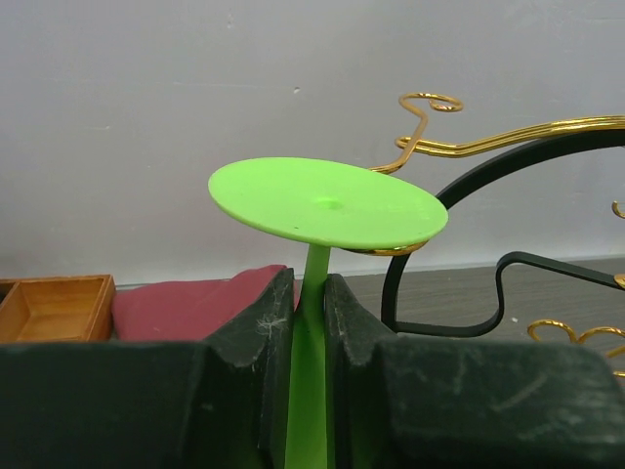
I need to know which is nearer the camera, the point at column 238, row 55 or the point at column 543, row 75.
Should be the point at column 238, row 55.
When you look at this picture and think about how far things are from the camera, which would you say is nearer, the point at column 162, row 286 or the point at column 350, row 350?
Going with the point at column 350, row 350.
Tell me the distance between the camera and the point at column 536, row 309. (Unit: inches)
About 19.5 inches.
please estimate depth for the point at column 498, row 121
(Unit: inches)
It's about 18.7 inches away.
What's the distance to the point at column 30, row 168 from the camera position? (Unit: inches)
I'd say 15.4 inches.
